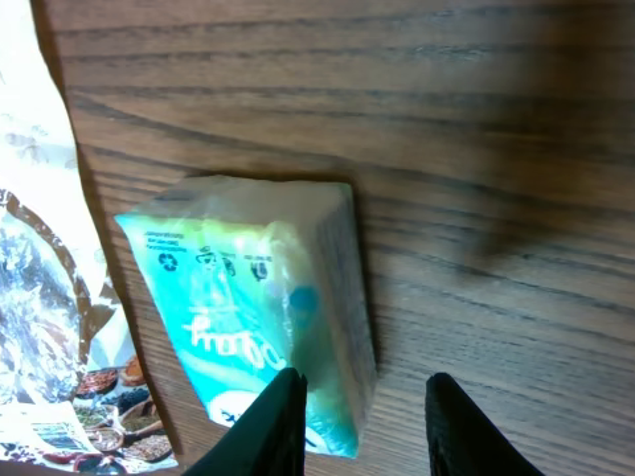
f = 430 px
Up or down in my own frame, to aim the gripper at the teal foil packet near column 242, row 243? up
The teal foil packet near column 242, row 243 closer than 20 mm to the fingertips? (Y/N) N
